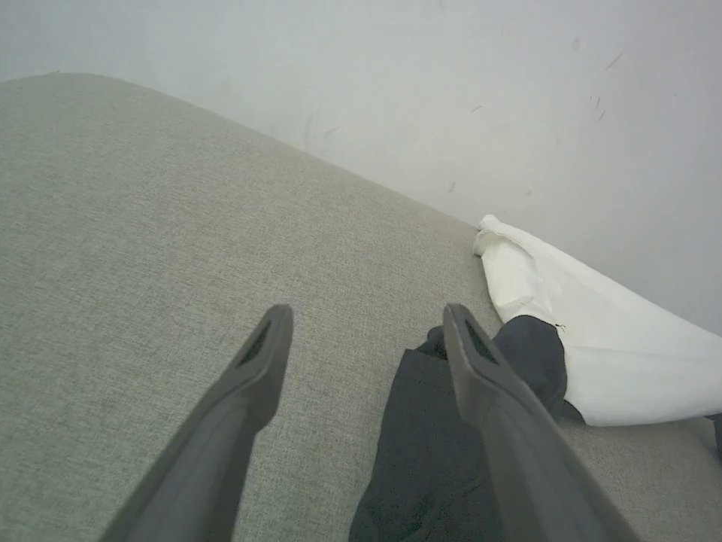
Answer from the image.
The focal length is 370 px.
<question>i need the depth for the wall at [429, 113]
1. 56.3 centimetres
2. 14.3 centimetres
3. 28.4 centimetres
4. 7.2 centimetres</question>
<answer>1.</answer>
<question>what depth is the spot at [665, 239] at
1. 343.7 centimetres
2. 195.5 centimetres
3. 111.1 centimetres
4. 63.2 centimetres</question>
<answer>4.</answer>
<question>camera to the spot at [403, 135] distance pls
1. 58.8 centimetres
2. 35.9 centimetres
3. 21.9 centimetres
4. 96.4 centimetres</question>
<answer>1.</answer>
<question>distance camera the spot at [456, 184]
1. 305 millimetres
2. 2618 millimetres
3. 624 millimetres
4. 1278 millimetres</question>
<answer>3.</answer>
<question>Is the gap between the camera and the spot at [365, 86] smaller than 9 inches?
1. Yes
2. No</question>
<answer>2.</answer>
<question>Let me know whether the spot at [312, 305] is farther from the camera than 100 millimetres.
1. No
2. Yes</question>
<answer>2.</answer>
